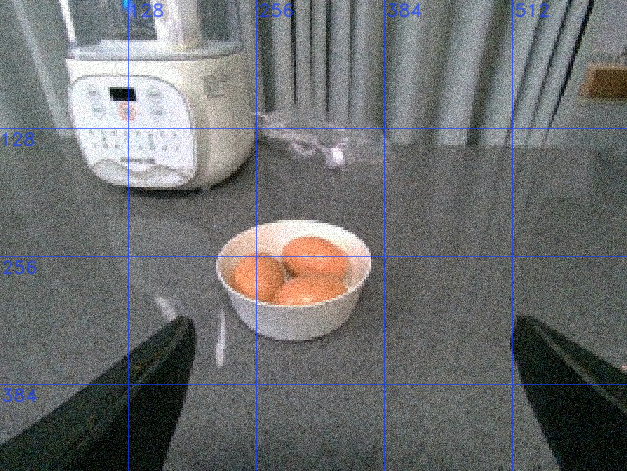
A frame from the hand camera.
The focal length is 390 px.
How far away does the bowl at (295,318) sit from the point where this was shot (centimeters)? 26.1 centimetres.
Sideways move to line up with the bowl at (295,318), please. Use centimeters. 2.1 centimetres left.
